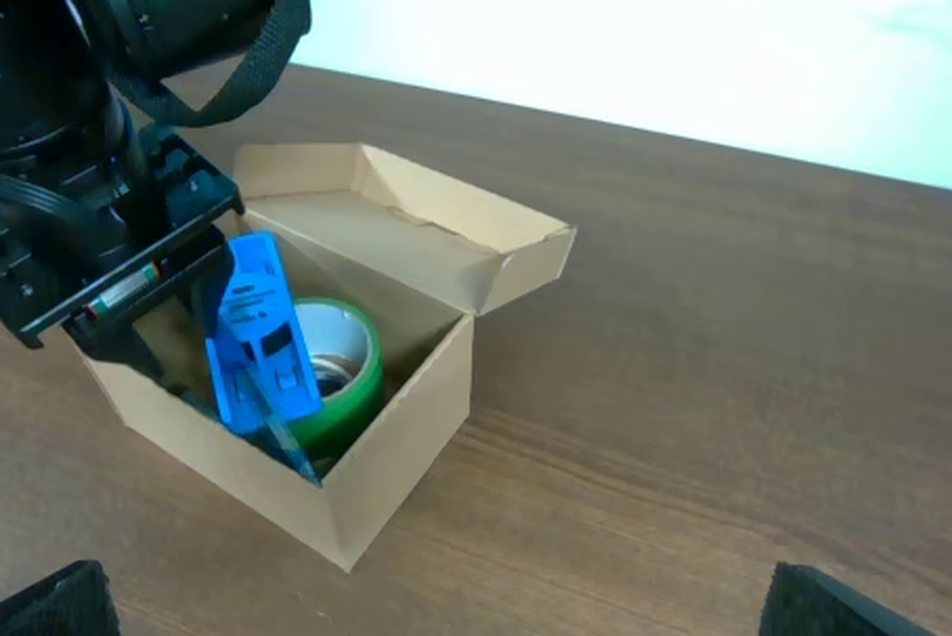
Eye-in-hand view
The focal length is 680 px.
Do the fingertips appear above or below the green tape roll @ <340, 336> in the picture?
Below
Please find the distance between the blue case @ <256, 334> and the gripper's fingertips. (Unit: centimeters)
30.4 cm
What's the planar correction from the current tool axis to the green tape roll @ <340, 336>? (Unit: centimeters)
Left by 6.8 cm, down by 10.2 cm
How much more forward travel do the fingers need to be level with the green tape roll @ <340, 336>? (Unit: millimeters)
321 mm
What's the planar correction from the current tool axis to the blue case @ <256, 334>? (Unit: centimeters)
Left by 10.6 cm, down by 8.0 cm
